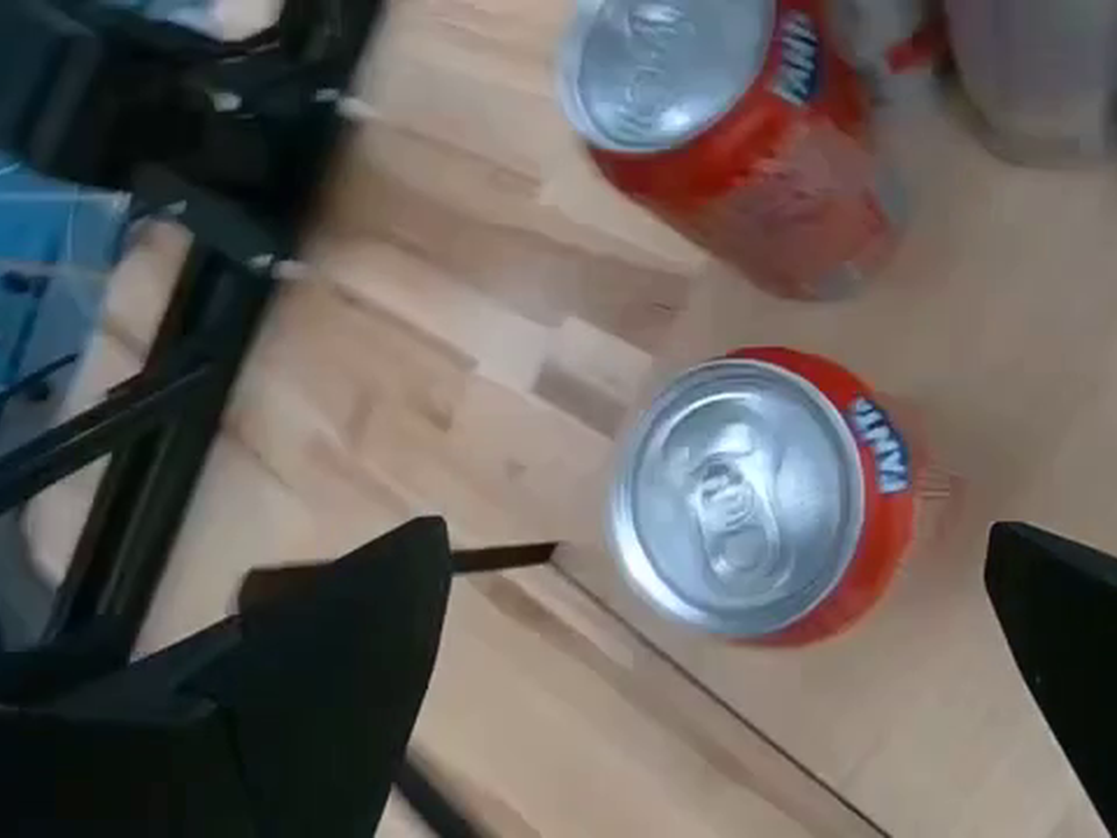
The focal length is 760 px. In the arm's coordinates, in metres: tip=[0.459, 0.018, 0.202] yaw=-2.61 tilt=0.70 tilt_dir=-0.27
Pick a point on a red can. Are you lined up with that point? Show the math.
Red can: pixel (757, 501)
Going straight down, the gripper lands at: (830, 539)
Offset right in the image ≈ -0.014 m
Offset up in the image ≈ 0.007 m
Image right, in the arm's axes = (cos(yaw), sin(yaw)) = (cos(-2.61), sin(-2.61)) = (-0.862, -0.507)
Image up, in the arm's axes = (-sin(yaw), cos(yaw)) = (0.507, -0.862)
Move = offset right * image right + offset up * image up = -0.014 * (-0.862, -0.507) + 0.007 * (0.507, -0.862) = (0.016, 0.001) m
New position = tip + move = (0.459, 0.018) + (0.016, 0.001) = (0.475, 0.019) m
Distance to move = sqrt(0.016^2 + 0.001^2) = 0.016 m
Lined up (within 0.02 m)? 0.016 < 0.02, so yes
